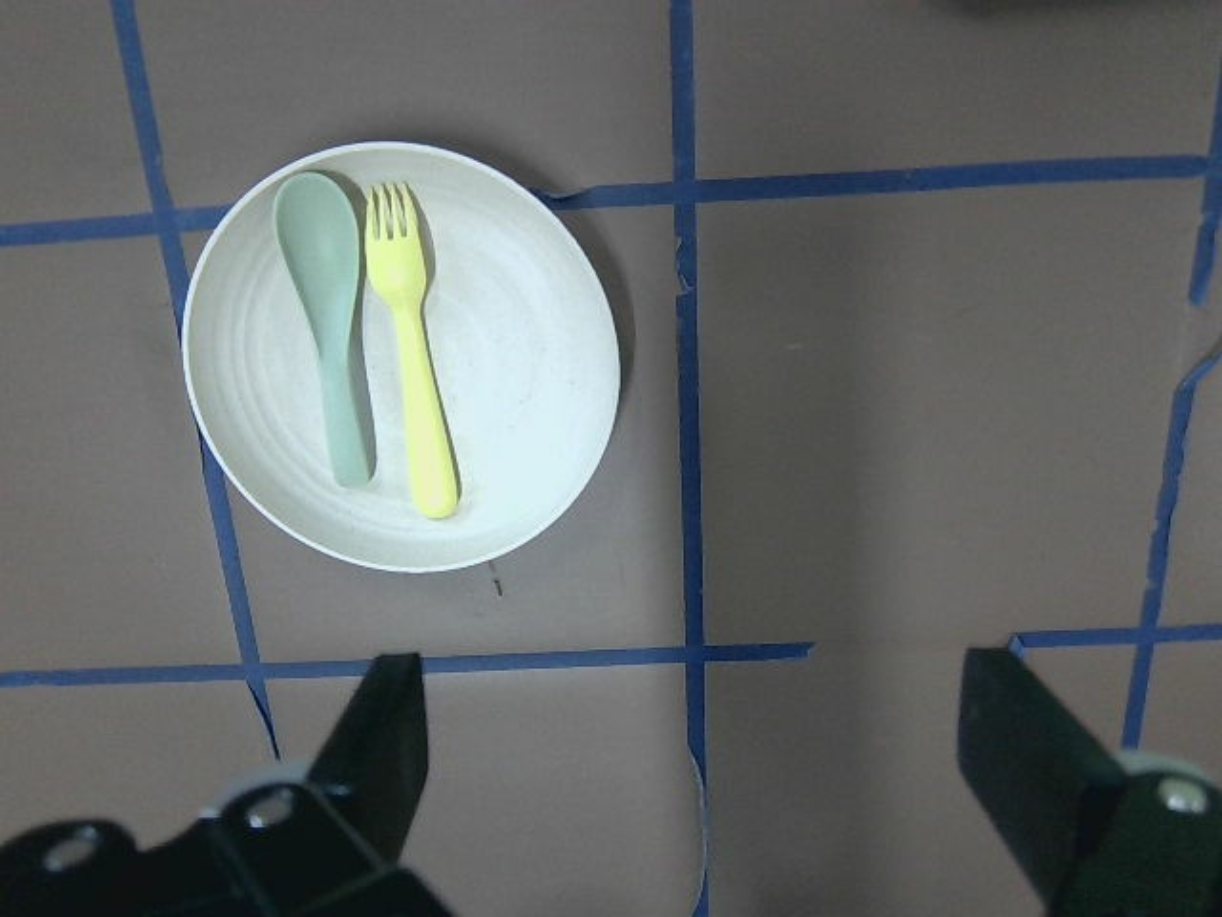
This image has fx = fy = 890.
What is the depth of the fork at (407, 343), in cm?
41.3
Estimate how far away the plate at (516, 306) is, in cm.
39.2
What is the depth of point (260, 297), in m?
0.42
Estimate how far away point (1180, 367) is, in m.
0.42
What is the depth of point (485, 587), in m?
0.46
